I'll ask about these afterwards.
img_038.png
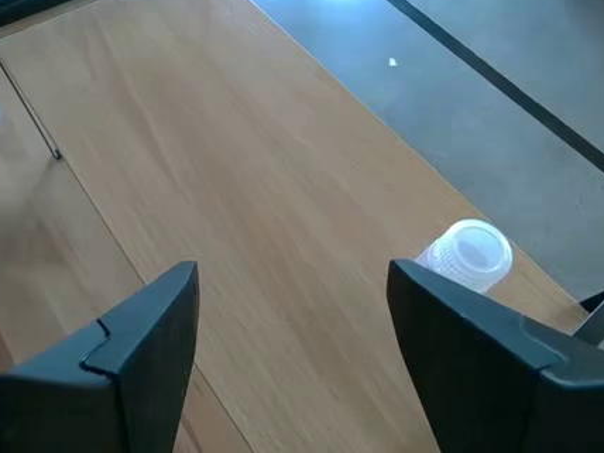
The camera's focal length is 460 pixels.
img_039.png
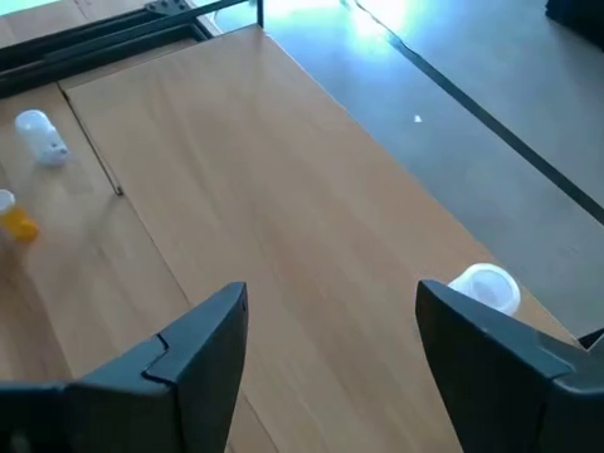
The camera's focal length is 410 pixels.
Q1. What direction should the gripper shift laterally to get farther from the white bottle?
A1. Left

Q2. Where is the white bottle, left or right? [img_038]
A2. Right

